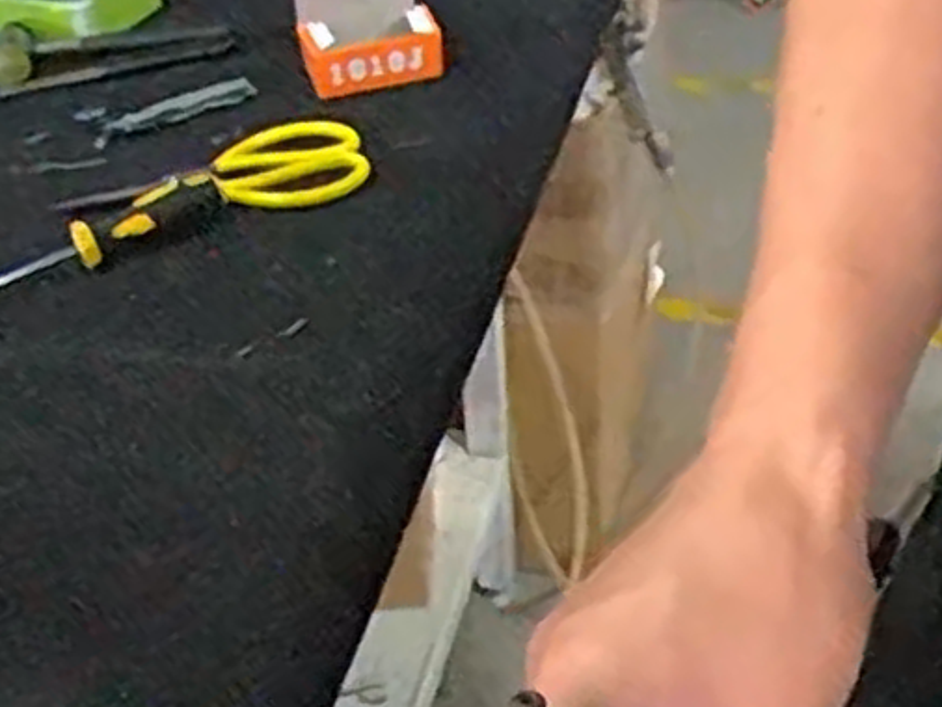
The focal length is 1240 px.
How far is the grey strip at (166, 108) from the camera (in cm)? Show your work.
Edge pixels: (98, 136), (255, 87)
Real size ≈ 13.1 cm
Size in the image = √((255 − 98)² + (136 − 87)²) = 164 px
Distance = focal length × real size / size in the image = 1240 × 13.1 / 164 = 99.0 cm
